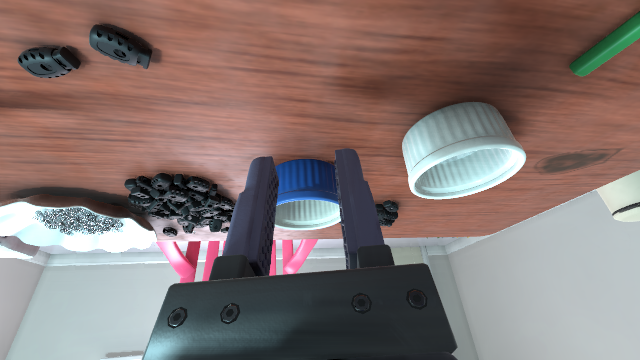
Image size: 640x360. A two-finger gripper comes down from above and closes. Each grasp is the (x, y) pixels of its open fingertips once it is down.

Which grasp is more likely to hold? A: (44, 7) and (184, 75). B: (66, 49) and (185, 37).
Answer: A

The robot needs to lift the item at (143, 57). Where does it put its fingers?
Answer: [[123, 67], [126, 14]]

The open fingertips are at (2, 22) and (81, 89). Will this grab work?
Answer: Yes

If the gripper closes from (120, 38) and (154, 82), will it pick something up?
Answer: No

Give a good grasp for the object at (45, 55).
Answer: [[19, 27], [81, 84]]

